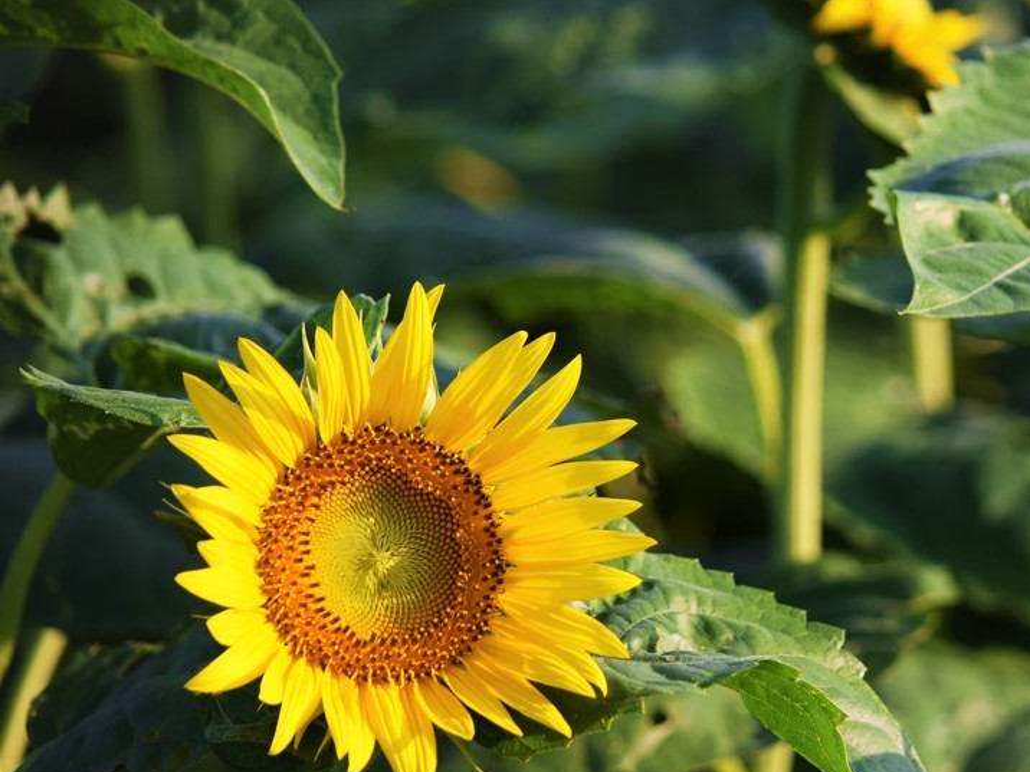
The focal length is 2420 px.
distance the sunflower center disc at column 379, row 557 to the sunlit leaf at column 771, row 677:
13 centimetres
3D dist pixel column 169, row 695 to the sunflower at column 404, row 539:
9 centimetres
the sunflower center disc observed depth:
74 centimetres
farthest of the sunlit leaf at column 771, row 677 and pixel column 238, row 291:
pixel column 238, row 291
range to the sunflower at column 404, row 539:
75 centimetres
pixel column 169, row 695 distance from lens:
75 centimetres
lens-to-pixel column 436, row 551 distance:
75 centimetres
